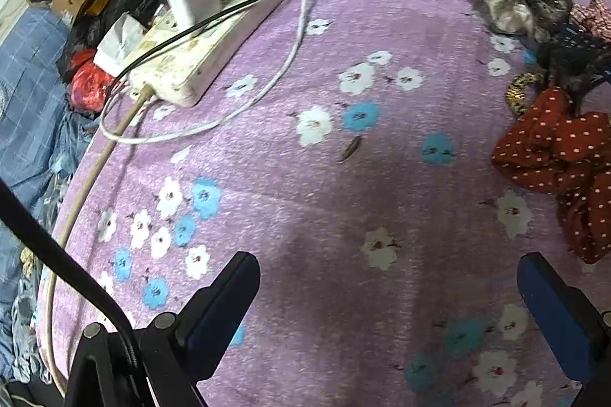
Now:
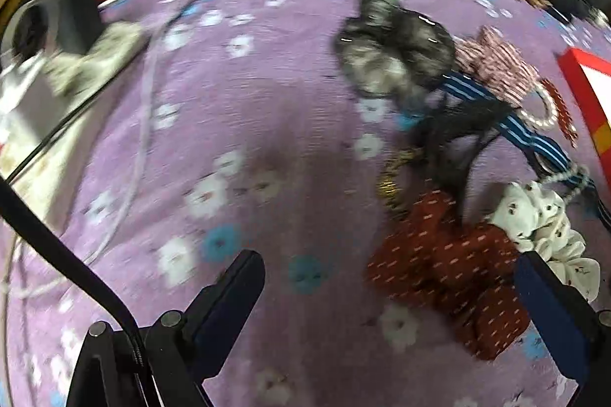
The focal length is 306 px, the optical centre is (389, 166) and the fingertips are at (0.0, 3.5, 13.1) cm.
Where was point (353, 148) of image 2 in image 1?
[486, 66]
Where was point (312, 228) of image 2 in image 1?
[446, 115]
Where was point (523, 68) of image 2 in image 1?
out of view
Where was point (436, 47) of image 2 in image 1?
out of view
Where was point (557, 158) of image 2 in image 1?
out of view
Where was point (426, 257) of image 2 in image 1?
[548, 137]
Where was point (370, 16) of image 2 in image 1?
out of view
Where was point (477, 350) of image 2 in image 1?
[585, 245]
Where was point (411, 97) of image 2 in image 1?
[535, 37]
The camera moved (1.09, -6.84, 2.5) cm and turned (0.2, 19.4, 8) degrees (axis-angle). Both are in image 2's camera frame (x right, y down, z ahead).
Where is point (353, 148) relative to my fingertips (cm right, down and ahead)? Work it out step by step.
Match in image 1: (486, 66)
Lens distortion: too large to triangulate
Depth by eye ≈ 20.2 cm
Right of the camera = (x − centre x) × depth / focal length = (353 − 389) × 20.2 / 306 = -2.4 cm
Down from the camera = (y − centre y) × depth / focal length = (148 − 166) × 20.2 / 306 = -1.2 cm
From the fingertips = (right, down, depth) − fingertips = (-2.4, -1.2, 20.2) − (0.0, 3.5, 13.1) = (-2.4, -4.7, 7.1) cm
Between the fingers? no
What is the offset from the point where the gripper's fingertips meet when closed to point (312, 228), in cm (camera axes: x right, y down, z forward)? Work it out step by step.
Match in image 1: (446, 115)
Lens distortion: small
Corrected for the turn = (446, 115) rotated by (-0.2, -19.4, -8) degrees = (334, 116)
Parallax in y = 116 − 228 = -112 px
Pixels from centre = 116 − 166 = -50 px
Depth = (focal length × move down − pixels from centre × move ahead) / parallax = (306 × (-6.84) − (-50) × 2.5) / (-112) = (-2093.04 − (-125)) / (-112) = -1968.04 / (-112) = 17.6 cm
Right of the camera ≈ -4.6 cm
Down from the camera ≈ 3.7 cm
From the fingertips = (right, down, depth) − fingertips = (-4.6, 3.7, 17.6) − (0.0, 3.5, 13.1) = (-4.6, 0.2, 4.5) cm
Between the fingers? no
